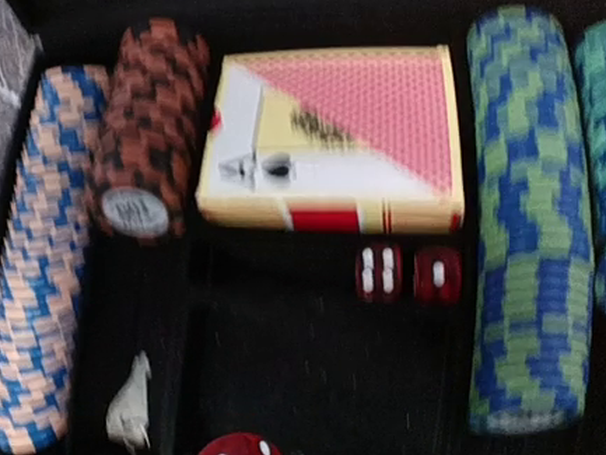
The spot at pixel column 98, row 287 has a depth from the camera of 19 centimetres.
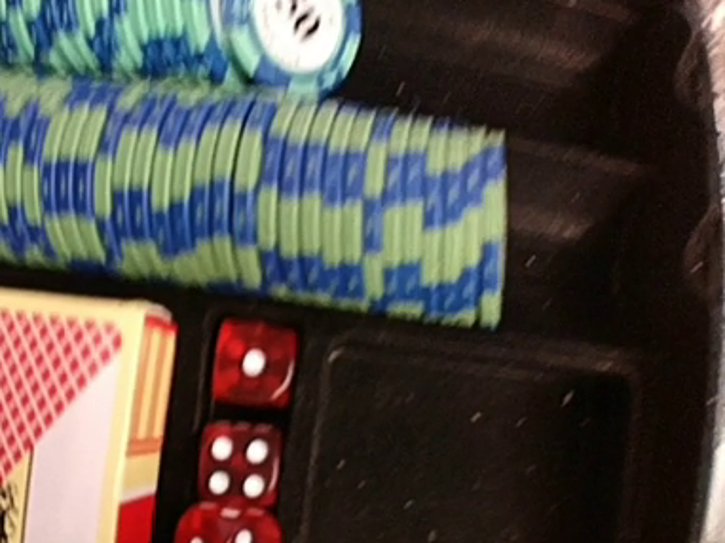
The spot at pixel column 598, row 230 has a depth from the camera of 16 centimetres.
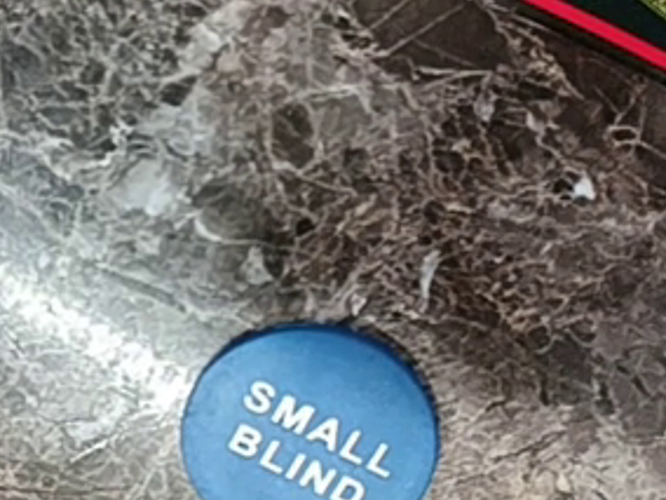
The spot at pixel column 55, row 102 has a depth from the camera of 14 centimetres.
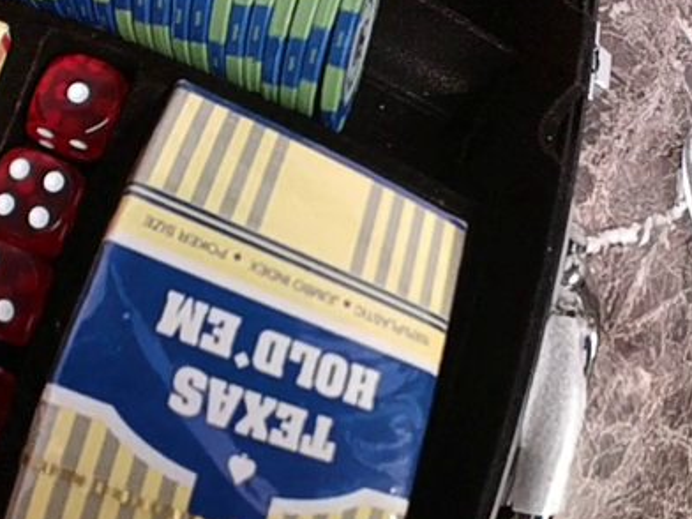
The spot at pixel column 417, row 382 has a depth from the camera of 11 centimetres.
